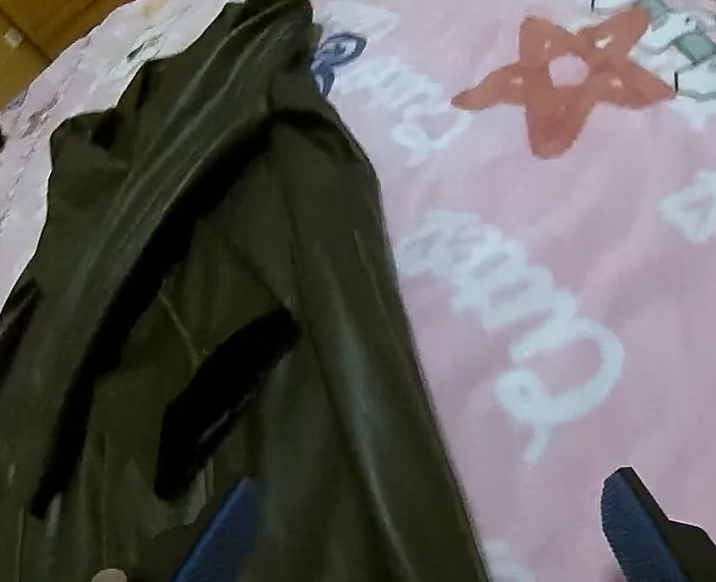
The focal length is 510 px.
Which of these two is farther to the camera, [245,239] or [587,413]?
[245,239]

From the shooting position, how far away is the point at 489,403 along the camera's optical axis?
0.247 m

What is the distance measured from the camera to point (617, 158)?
272 millimetres

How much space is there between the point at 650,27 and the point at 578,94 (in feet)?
0.333

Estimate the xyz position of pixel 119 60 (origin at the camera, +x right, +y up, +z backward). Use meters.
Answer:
(-0.513, 0.491, -0.925)

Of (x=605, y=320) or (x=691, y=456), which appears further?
(x=605, y=320)

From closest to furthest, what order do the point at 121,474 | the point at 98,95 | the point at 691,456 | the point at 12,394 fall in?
the point at 691,456
the point at 121,474
the point at 12,394
the point at 98,95

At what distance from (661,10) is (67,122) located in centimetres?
66.2

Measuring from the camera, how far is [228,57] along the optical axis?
476mm

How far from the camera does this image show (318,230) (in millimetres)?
306

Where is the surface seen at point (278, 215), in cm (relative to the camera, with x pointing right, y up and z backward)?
(-5.5, 5.2, -34.9)

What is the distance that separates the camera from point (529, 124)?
0.313 meters

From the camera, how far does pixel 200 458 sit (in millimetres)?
293

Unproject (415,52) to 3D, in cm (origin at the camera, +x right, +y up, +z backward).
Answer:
(4.4, 21.0, -41.5)

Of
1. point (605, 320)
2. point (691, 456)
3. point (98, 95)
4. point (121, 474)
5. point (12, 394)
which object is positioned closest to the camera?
point (691, 456)

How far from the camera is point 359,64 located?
17.34 inches

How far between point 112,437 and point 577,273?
329 mm

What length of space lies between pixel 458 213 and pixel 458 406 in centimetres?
12.1

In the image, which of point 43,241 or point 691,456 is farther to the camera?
point 43,241

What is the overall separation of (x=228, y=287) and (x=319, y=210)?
0.078 metres

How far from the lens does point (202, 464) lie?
0.293m

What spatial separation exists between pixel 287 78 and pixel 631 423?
0.371 meters

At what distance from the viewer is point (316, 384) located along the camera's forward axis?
0.279m
